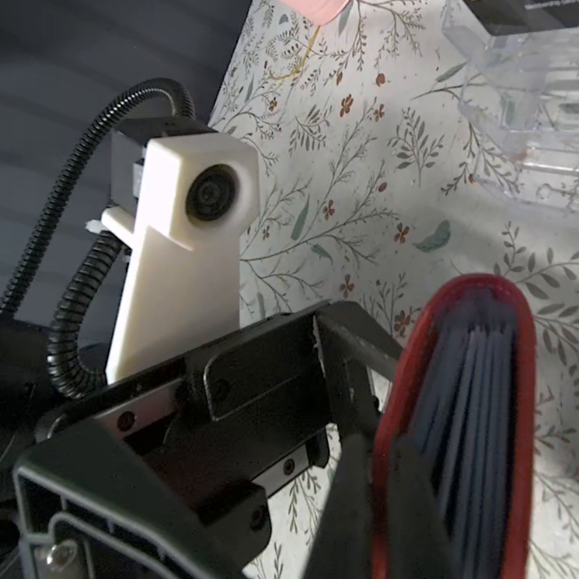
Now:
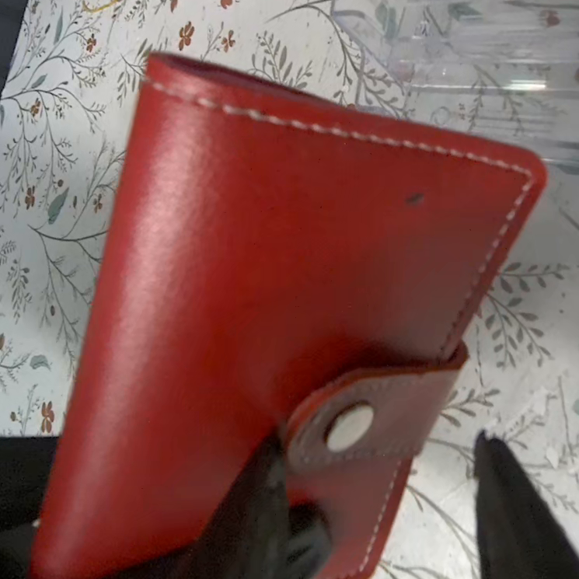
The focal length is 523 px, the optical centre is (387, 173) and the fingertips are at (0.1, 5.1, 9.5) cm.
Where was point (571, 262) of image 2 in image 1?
out of view
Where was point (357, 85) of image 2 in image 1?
[479, 158]
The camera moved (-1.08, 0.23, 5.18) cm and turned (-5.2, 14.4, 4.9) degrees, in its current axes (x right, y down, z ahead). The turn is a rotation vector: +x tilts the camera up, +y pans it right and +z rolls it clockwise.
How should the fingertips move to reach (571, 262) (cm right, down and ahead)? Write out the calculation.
Same point in image 1: out of view, so can't triangulate
Depth ~ 16.9 cm
Right of the camera ~ 6.0 cm
Down from the camera ~ 2.7 cm
Offset = (right, down, depth) - fingertips = (6.0, 2.7, 16.9) - (0.1, 5.1, 9.5) = (5.9, -2.4, 7.4) cm
Between the fingers? no
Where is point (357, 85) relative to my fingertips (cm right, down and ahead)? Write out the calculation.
Same point in image 1: (479, 158)
Lens distortion: small, but non-square pixels can throw off triangulation
Depth ~ 23.6 cm
Right of the camera ~ -1.3 cm
Down from the camera ~ -3.7 cm
Offset = (right, down, depth) - fingertips = (-1.3, -3.7, 23.6) - (0.1, 5.1, 9.5) = (-1.4, -8.8, 14.1) cm
Between the fingers? no
